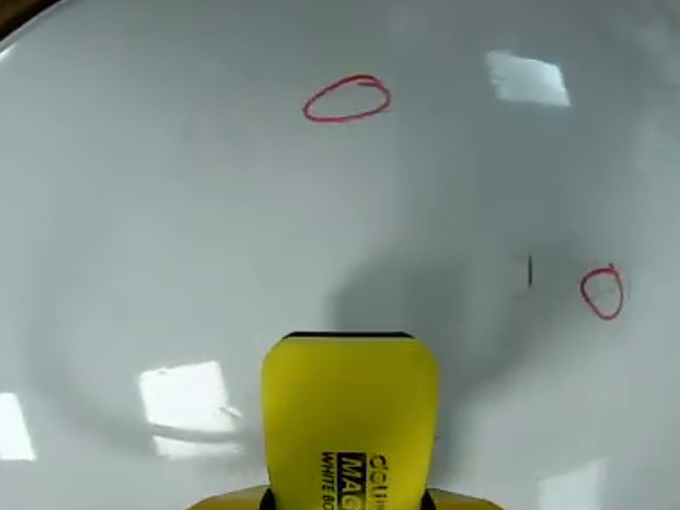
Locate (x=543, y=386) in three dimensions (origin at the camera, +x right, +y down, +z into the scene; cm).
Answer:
(10.1, 6.1, 15.9)

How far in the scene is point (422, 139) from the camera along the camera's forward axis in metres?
0.165

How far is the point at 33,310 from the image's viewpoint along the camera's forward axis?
16.0 cm

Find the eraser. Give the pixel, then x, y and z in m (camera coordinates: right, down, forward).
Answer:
[349,473], at (0.002, 0.054, 0.084)

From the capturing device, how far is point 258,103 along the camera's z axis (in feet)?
0.544

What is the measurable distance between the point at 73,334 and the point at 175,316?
65 mm

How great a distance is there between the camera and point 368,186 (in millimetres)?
164

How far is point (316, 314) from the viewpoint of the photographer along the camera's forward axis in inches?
6.31

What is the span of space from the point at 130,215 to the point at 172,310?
0.169ft

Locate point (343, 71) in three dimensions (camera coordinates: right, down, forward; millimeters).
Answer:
(1, -88, 167)

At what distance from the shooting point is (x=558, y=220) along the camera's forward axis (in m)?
0.163

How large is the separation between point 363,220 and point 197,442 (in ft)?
0.423

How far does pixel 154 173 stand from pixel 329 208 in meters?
0.086

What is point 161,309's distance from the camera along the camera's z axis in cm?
16.0

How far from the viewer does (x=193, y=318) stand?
16.0 centimetres
